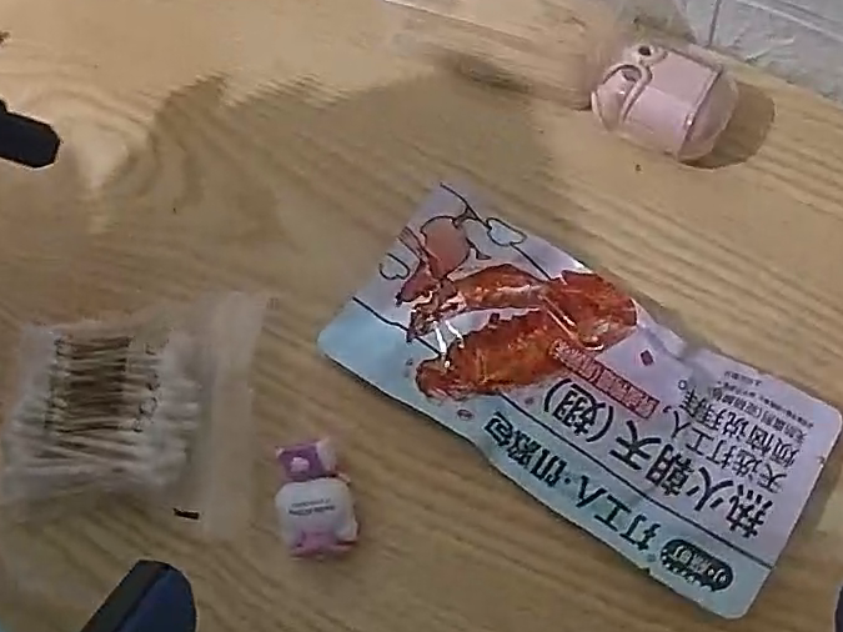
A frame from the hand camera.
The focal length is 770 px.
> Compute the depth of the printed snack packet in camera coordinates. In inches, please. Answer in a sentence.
The depth of the printed snack packet is 8 in.
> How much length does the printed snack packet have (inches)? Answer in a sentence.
The longest side of the printed snack packet is approximately 6 in.
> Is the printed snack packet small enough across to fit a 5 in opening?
Yes
